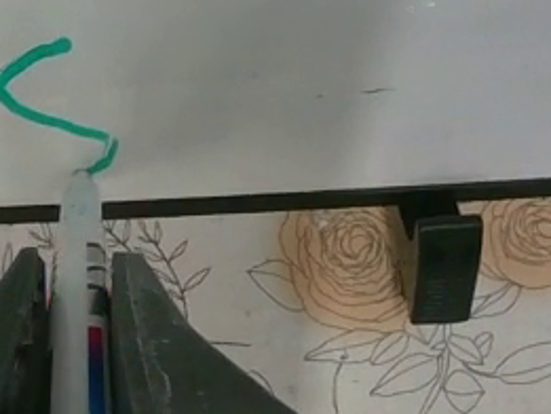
<question>How far is it from pixel <72, 1> over to pixel <313, 30>, in cm?</question>
<answer>4.3 cm</answer>
<question>Give the depth of pixel <210, 231> relative to the camera. [cm]</question>
<answer>23.1 cm</answer>
<question>Work out how far pixel <72, 1> is from the camera's viewpoint. [cm]</question>
<answer>15.6 cm</answer>
